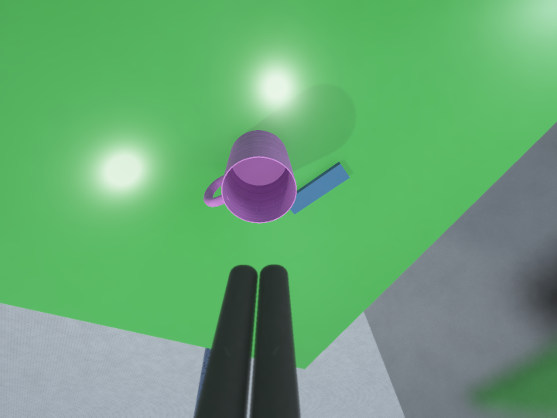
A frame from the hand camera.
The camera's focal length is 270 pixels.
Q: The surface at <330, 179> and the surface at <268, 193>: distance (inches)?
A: about 3.4 in
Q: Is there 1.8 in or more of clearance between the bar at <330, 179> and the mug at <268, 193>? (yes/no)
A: no
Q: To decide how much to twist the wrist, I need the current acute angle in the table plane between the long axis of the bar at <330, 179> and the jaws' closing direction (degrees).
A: about 38°
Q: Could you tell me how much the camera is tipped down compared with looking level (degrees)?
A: about 58°
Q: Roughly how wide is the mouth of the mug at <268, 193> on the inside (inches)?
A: about 2.8 in
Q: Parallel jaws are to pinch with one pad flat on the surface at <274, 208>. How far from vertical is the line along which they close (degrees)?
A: about 90°
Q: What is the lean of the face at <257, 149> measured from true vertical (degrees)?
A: about 0°
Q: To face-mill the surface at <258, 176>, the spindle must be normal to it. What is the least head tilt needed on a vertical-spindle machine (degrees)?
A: about 0°
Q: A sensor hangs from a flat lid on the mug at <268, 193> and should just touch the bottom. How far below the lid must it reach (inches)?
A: about 3.3 in
